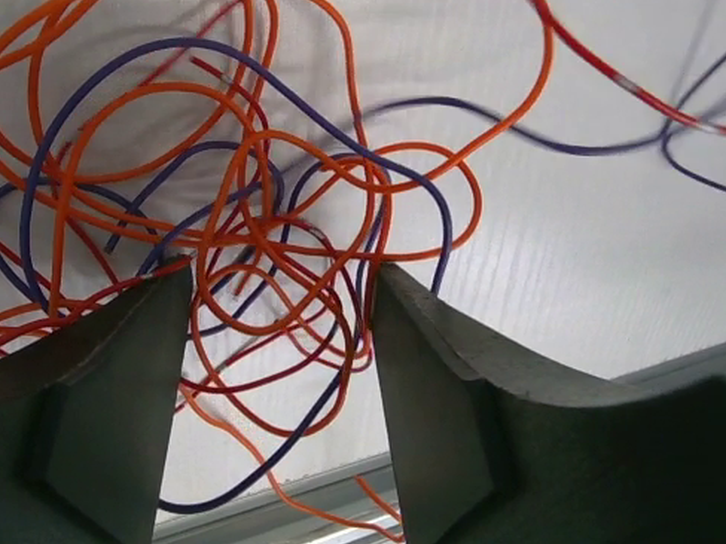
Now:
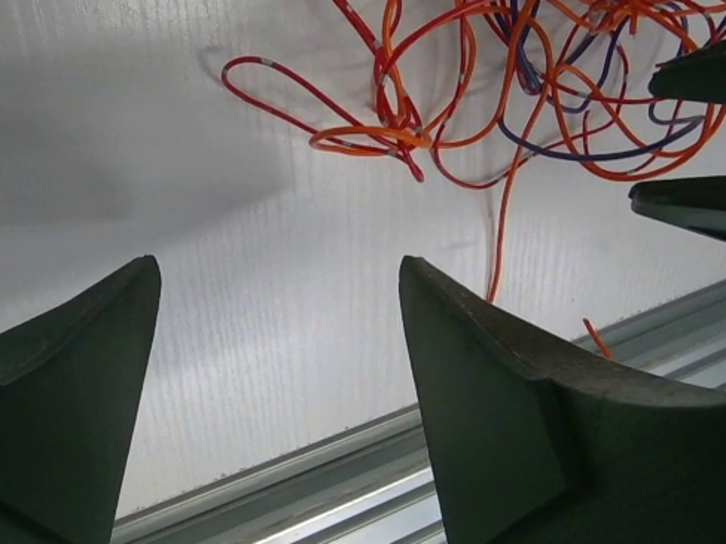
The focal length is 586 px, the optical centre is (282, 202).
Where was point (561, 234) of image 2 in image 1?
[633, 279]
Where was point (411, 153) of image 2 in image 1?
hidden
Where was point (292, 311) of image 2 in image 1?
hidden
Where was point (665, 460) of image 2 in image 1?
on the gripper
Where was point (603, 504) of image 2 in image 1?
on the gripper
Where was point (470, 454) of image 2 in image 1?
on the gripper
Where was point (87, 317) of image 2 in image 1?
on the gripper
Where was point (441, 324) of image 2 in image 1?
on the gripper
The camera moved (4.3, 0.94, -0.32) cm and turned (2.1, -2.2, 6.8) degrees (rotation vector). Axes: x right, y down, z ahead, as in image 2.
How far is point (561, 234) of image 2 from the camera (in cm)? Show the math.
Same point in image 1: (633, 279)
Lens distortion: small
With the camera's turn undone = (633, 279) rotated by (-2.1, 2.2, -6.8) degrees = (674, 258)
Parallax in x = 674 - 561 = 113 px
Pixels from centre = 674 - 282 = 392 px
Depth = (focal length * move right - pixels from centre * move ahead) / parallax = (586 * 4.3 - 392 * (-0.32)) / 113 = (2519.8 - (-125.44)) / 113 = 2645.24 / 113 = 23.4 cm
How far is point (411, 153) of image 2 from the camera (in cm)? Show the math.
Same point in image 1: hidden, so can't triangulate
Depth ~ 18.7 cm
